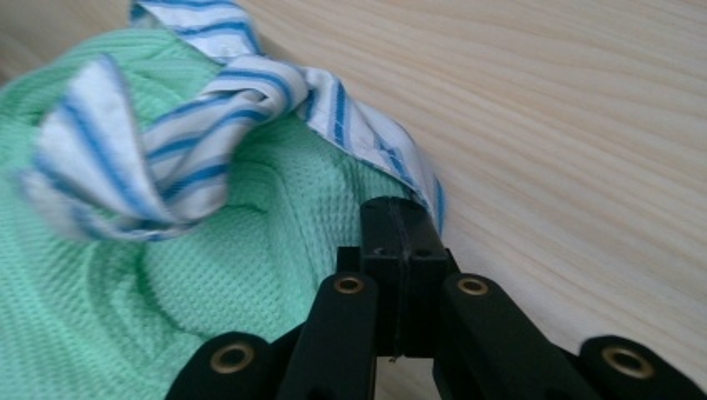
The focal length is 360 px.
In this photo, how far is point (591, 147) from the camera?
0.417 ft

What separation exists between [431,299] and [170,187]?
64 millimetres

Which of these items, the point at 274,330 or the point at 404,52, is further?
the point at 404,52

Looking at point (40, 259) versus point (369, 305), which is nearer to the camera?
point (369, 305)

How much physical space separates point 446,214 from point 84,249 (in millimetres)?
102

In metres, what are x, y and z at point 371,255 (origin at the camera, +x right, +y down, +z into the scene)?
(0.004, 0.011, 0.073)

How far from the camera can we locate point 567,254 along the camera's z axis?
11.2 cm

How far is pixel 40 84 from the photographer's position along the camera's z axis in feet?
0.39

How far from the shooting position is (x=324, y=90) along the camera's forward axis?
10.8cm

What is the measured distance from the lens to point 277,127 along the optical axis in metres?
0.11

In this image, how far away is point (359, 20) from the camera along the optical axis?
162 mm

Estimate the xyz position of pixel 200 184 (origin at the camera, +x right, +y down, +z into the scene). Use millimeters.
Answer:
(-36, -4, 86)

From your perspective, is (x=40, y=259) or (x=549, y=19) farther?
(x=549, y=19)

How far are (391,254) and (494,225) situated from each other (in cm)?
5.7

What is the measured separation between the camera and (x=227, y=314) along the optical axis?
90 mm

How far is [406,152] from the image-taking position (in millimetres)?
101

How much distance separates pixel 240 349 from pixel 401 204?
5.3 cm

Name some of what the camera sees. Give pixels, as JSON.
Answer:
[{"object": "striped collar", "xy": [175, 142]}]
